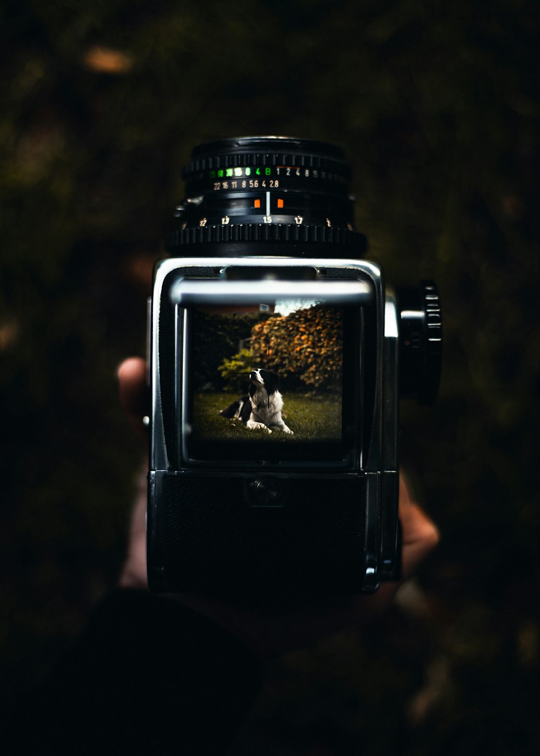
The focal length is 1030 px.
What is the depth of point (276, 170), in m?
0.400
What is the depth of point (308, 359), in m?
0.393
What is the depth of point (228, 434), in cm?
39.6
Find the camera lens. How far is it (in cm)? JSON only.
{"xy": [266, 200], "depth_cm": 40.1}
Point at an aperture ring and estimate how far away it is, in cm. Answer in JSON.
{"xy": [264, 162], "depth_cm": 39.9}
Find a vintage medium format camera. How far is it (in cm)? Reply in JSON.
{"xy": [279, 383], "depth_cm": 39.3}
